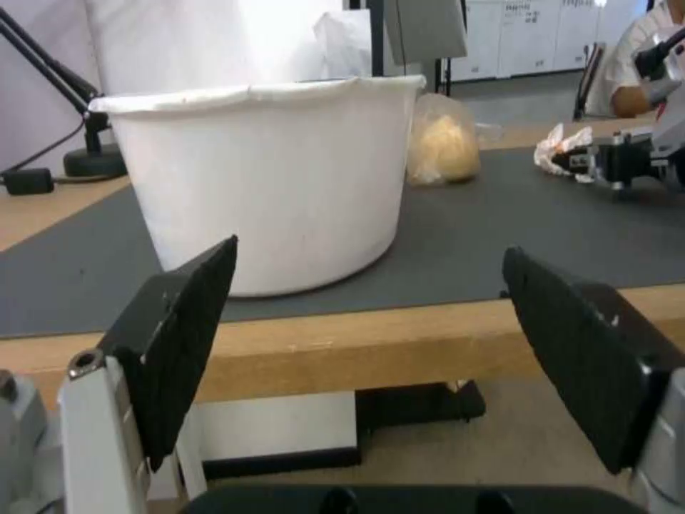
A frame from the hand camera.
<question>The point at (605,279) to the crumpled white tissue seen at (560,147), how far? Tell me briefly.</question>
<answer>Around 23.2 centimeters.</answer>
<question>Please report the distance between the lens and the crumpled white tissue seen at (560,147). Tell me briefly.</question>
<answer>About 40.2 centimeters from the camera.</answer>
<question>I wonder if the point at (236,440) is further away from the camera than the point at (288,353).</question>
<answer>yes</answer>
<question>Can you tell me which is farther away, the point at (102,217) or the point at (299,374)? Tell me briefly.</question>
<answer>The point at (102,217), I'd say.</answer>
<question>Find the depth of the point at (605,279). Tell me briefly.</question>
<answer>Maybe 21.7 centimeters.</answer>
<question>Next: the point at (429,447) or the point at (414,34), which is closer to the camera? Answer in a sentence.</question>
<answer>Pretty sure it's the point at (429,447).</answer>
